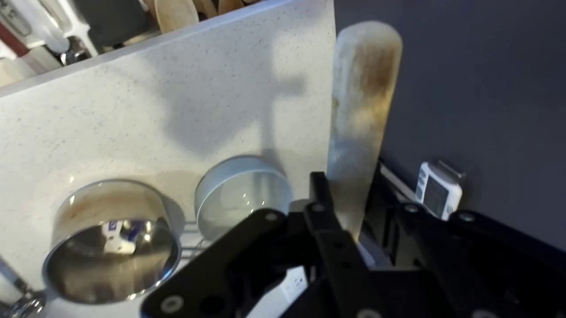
[INFO] the surface at (18, 265) depth value (centimetres): 50
[INFO] estimated depth of the surface at (70, 210) (centimetres): 45
[INFO] viewer distance to the surface at (67, 274) (centimetres): 46
[INFO] which nearer the surface at (188, 231) or the surface at (12, 163): surface at (12, 163)
[INFO] distance from the surface at (12, 163) to the surface at (217, 72) (centimetres): 29
[INFO] sensor-to-surface at (217, 72) distance (centimetres): 46
